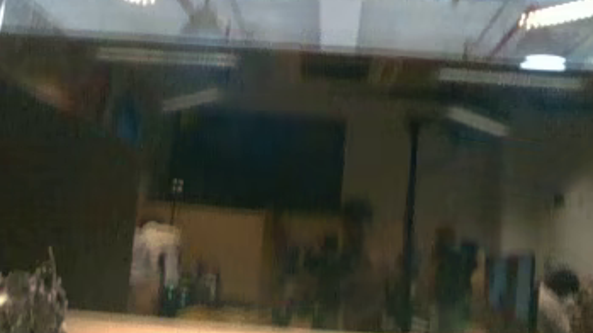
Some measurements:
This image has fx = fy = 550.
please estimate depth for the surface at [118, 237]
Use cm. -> 89.3 cm.
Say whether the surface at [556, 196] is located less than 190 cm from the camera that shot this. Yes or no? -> Yes.
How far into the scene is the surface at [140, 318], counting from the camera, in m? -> 0.854 m.
